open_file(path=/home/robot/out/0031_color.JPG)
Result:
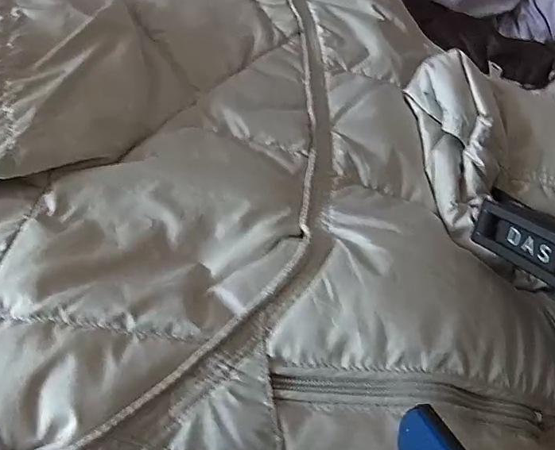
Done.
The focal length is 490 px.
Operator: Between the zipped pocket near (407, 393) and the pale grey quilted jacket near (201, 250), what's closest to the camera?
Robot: the zipped pocket
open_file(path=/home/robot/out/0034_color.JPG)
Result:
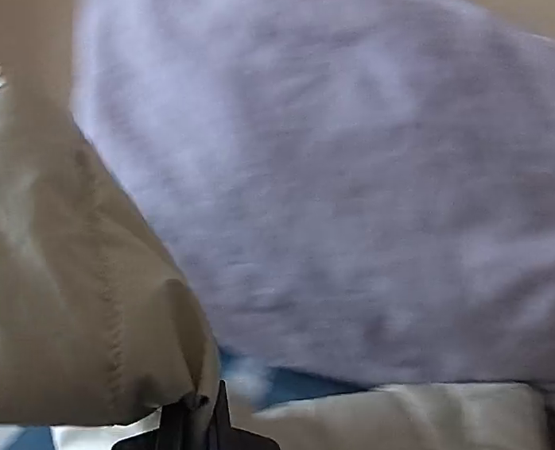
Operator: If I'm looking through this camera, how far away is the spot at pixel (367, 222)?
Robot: 362mm
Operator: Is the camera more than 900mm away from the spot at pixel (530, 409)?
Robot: no
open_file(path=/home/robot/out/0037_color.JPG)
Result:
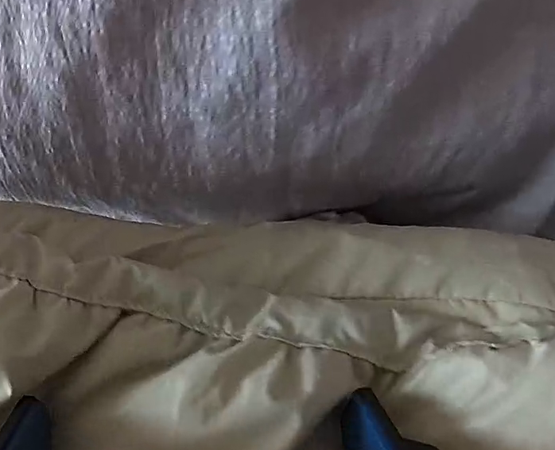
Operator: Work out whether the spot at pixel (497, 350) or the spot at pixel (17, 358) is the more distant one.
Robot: the spot at pixel (497, 350)
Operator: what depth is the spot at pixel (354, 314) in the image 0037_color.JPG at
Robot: 123mm
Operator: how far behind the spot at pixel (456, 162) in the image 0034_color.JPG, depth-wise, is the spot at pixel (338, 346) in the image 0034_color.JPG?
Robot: 58mm
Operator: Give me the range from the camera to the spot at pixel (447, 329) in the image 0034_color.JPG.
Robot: 371mm
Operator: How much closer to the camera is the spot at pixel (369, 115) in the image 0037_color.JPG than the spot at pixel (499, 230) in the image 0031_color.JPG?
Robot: 44mm
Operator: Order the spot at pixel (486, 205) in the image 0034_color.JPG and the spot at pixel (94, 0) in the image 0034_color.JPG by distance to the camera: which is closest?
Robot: the spot at pixel (486, 205) in the image 0034_color.JPG
